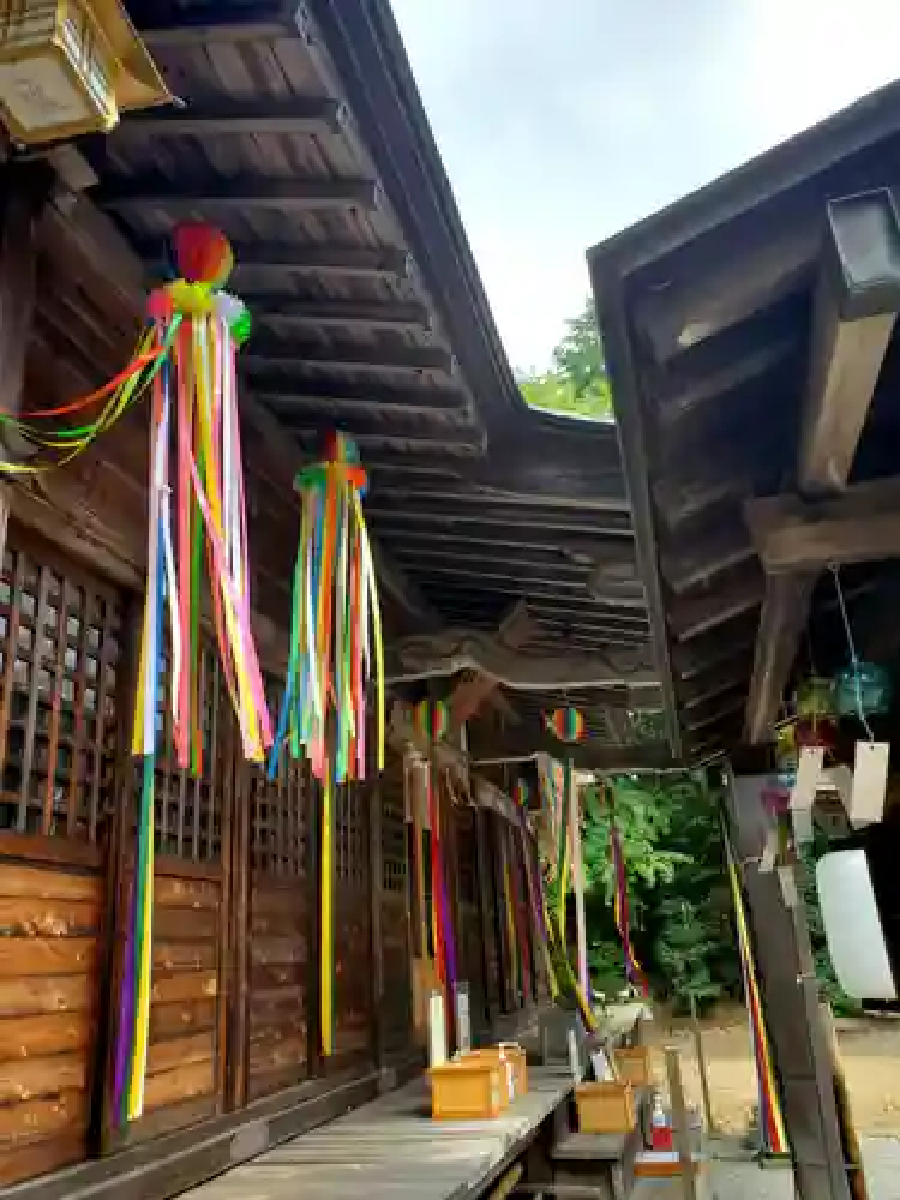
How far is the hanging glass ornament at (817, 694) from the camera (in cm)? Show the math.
Edges: (814, 676), (814, 717)
Actual size ~ 19.0 cm
Size in pixels = 717 - 676 = 41 px
Focal length ~ 920 px
Distance = focal length * actual size / size in pixels = 920 * 19.0 / 41 = 426.3 cm
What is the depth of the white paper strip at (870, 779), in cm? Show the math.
Edges: (875, 740), (863, 828)
Actual size ~ 31.3 cm
Size in pixels = sqrt((875 - 863)**2 + (828 - 740)**2) = 89 px
Distance = focal length * actual size / size in pixels = 920 * 31.3 / 89 = 323.6 cm
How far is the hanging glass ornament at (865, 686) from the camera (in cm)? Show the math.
Edges: (833, 690), (890, 690)
Actual size ~ 23.1 cm
Size in pixels = 890 - 833 = 57 px
Distance = focal length * actual size / size in pixels = 920 * 23.1 / 57 = 372.8 cm
